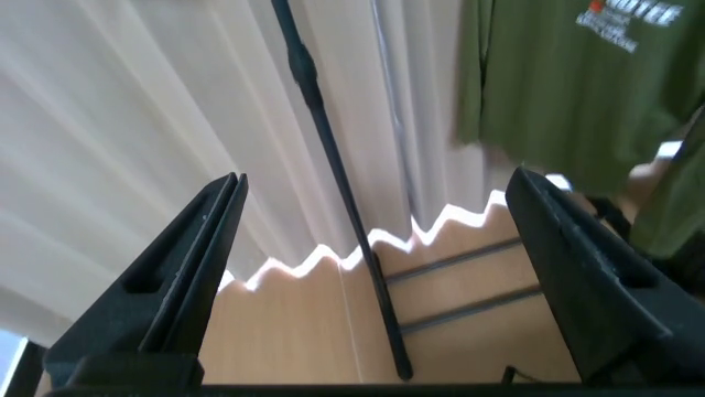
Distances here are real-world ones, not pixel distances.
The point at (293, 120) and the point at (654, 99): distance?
62.8 cm
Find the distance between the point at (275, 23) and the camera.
59.1 cm
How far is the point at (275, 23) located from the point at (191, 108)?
24.6 cm
